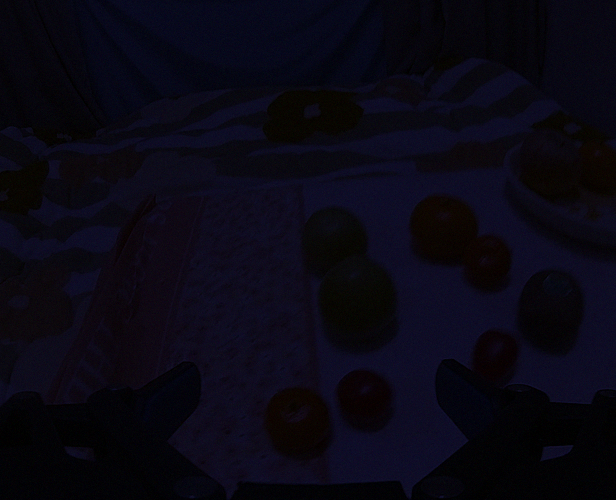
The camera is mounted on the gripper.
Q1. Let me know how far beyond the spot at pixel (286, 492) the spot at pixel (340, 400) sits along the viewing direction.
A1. roughly 166 mm

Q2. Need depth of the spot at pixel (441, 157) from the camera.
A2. roughly 870 mm

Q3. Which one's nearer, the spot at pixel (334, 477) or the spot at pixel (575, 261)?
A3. the spot at pixel (334, 477)

